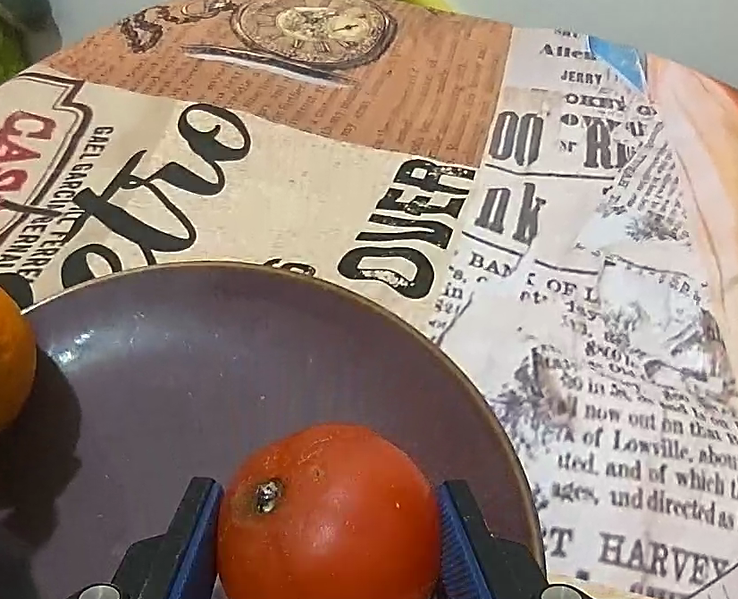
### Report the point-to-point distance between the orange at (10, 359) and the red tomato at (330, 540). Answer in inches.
Roughly 3.7 inches in a straight line.

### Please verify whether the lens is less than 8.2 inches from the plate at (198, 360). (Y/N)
Y

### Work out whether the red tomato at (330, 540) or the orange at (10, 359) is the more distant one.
The orange.

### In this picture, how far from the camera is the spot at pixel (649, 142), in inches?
Depth: 11.8 inches.

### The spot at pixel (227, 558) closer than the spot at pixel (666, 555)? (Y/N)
Y

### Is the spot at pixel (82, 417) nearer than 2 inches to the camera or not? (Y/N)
N

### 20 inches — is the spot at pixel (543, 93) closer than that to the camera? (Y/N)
Y

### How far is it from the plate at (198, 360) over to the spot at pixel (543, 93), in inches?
Best guess: 11.8 inches.

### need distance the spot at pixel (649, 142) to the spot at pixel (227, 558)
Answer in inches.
Somewhere around 12.6 inches.

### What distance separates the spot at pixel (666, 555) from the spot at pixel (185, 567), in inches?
About 5.3 inches.

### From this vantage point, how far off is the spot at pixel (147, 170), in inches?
Around 11.0 inches.

